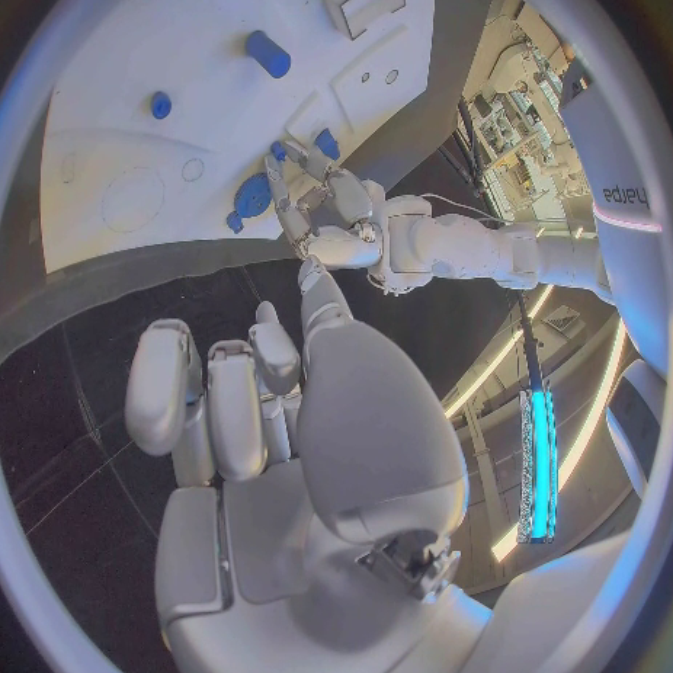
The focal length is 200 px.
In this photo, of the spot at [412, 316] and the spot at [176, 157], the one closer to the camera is the spot at [176, 157].
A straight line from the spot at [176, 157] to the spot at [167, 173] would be 16 mm long.
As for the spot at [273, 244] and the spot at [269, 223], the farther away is the spot at [273, 244].
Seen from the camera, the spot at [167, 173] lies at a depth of 115 mm.
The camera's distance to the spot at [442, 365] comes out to 952 mm.
